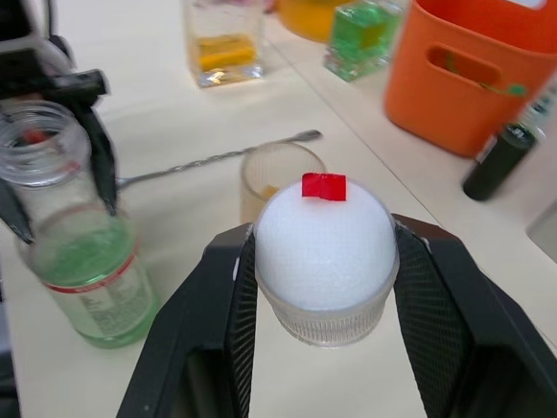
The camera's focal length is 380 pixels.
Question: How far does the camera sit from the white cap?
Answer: 8.8 centimetres

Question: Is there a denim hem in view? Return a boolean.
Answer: false

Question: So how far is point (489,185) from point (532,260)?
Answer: 8.7 centimetres

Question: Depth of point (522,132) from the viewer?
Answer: 35.2 centimetres

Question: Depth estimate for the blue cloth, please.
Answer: I can't see the blue cloth here.

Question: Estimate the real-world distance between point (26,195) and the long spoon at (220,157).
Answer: 26.7 centimetres

